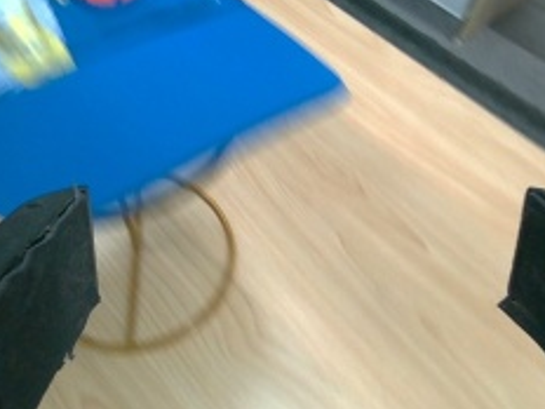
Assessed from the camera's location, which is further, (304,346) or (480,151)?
(480,151)

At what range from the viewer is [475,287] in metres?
0.429

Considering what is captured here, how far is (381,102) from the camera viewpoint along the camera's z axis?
1.784ft

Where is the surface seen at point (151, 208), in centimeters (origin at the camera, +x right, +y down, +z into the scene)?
(-10.4, 0.3, 43.8)

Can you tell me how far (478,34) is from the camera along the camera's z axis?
1.616 m

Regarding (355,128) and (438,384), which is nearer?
(438,384)

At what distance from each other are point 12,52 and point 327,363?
0.966ft

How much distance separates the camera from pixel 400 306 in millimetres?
412

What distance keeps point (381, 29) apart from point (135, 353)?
1.478m

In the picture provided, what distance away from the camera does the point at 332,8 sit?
630 mm

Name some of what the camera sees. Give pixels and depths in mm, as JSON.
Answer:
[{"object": "cap", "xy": [113, 62], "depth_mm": 183}]

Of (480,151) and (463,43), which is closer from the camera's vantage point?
(480,151)

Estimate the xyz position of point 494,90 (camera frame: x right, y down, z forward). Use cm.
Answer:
(64.1, -33.0, 147.6)

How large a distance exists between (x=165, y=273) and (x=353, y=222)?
16.7 centimetres

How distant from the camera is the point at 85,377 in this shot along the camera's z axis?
35.7cm

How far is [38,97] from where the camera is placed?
0.598 feet

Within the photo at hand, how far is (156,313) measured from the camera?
1.267 feet

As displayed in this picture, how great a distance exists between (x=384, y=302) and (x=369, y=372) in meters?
0.058
